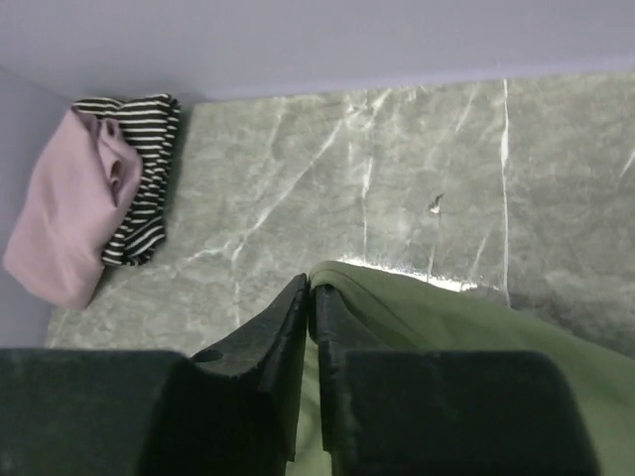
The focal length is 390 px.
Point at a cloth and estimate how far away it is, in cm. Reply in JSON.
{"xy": [86, 171], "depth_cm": 41.6}
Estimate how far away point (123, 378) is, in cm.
3.3
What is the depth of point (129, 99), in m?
0.50
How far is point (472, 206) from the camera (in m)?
0.26
